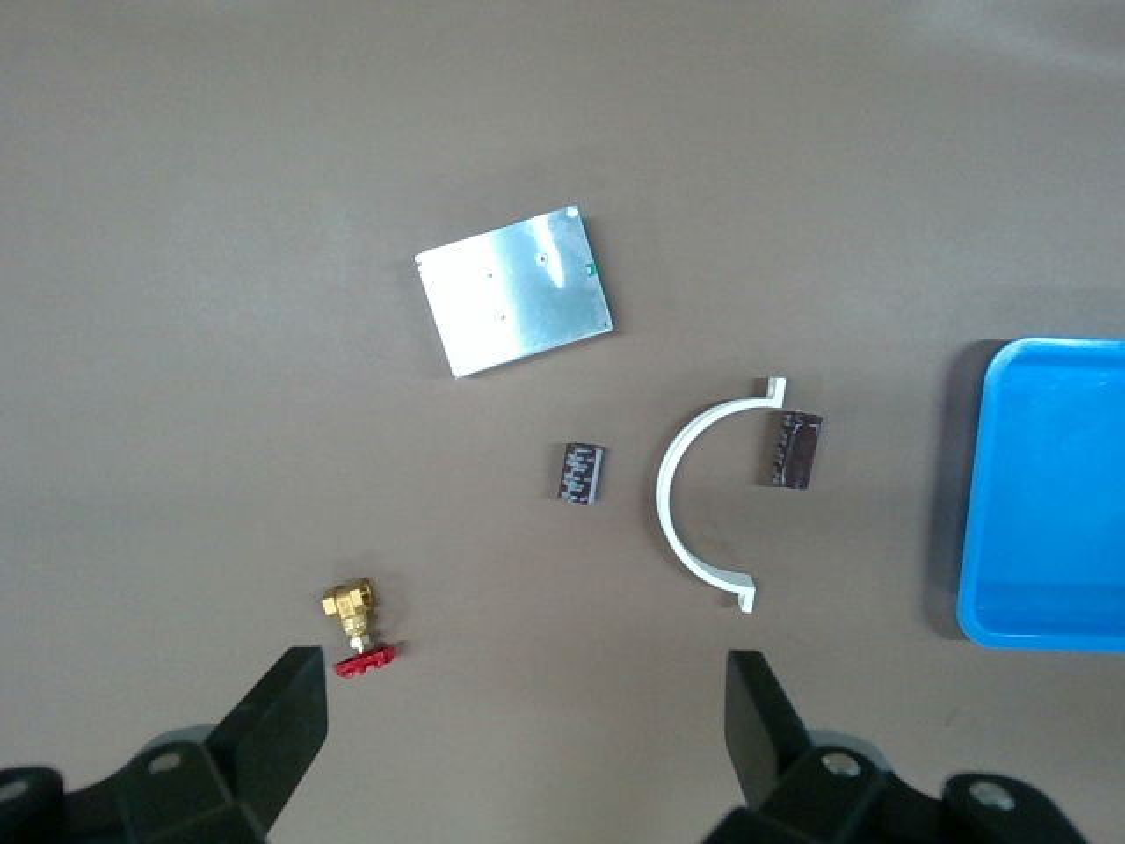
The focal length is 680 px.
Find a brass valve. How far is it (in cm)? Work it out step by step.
Pixel: (348, 602)
Edges: (343, 584), (364, 649)
Span in pixels = √((364 − 343)² + (649 − 584)²) = 68 px
Physical span ≈ 5.9 cm
Depth = focal length × physical span / span in pixels = 680 × 5.9 / 68 = 59.0 cm
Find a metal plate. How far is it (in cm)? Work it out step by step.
Pixel: (514, 291)
Edges: (435, 316), (594, 267)
Span in pixels = √((594 − 435)² + (316 − 267)²) = 166 px
Physical span ≈ 12.8 cm
Depth = focal length × physical span / span in pixels = 680 × 12.8 / 166 = 52.4 cm
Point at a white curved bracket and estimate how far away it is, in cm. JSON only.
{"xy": [732, 581], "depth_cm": 57.2}
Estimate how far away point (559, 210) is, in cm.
55.2
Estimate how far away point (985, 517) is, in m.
0.556
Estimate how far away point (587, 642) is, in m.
0.602
